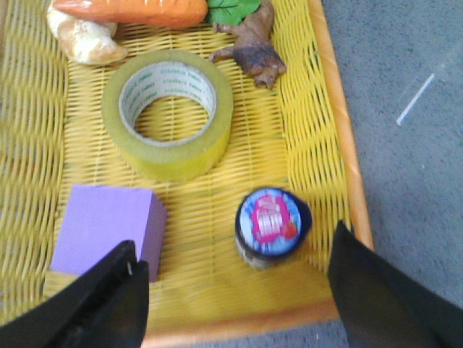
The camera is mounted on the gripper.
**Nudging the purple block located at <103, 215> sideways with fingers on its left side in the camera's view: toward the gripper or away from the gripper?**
toward the gripper

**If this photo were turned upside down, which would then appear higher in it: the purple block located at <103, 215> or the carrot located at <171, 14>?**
the purple block

